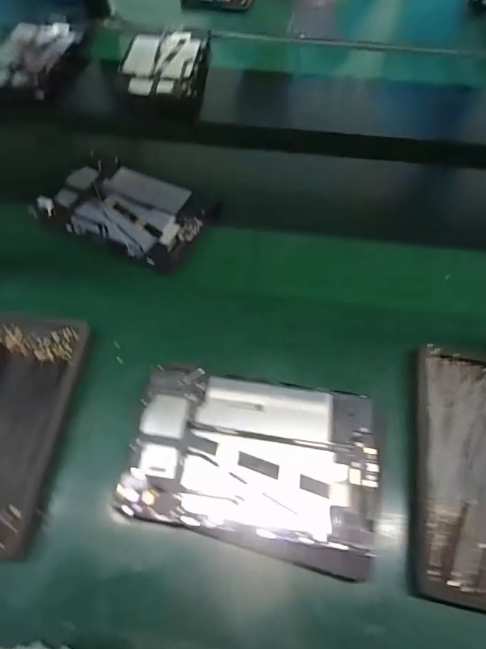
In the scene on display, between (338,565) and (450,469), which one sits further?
(450,469)

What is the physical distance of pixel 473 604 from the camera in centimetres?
35.8

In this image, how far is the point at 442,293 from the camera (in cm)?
54.2

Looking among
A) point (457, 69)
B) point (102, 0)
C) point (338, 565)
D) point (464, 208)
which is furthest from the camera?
point (457, 69)

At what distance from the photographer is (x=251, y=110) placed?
52.03 inches

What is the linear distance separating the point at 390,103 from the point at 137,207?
1180 mm

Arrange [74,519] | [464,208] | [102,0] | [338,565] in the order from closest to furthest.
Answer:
1. [338,565]
2. [74,519]
3. [102,0]
4. [464,208]

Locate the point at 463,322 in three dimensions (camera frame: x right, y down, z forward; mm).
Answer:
(277, -3, 522)

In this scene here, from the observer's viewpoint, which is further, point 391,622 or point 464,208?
point 464,208

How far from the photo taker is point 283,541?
0.369m

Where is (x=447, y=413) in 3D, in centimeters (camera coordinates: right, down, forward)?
(21.7, 9.5, 44.2)

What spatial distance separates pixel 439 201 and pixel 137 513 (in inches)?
41.34

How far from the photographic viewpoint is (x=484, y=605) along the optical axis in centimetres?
35.6

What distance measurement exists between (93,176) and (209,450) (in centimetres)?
45.4

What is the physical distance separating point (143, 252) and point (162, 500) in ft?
1.052

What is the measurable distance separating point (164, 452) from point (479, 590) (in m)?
0.305

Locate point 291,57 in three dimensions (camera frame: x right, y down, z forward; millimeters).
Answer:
(150, -827, 1274)

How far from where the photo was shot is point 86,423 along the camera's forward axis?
45.6 cm

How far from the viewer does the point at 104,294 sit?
0.536 metres

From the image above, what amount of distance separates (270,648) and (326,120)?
5.015 feet

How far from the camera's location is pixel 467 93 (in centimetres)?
118.0

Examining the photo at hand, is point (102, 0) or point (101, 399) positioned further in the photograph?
point (102, 0)

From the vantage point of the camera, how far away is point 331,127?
4.922 feet
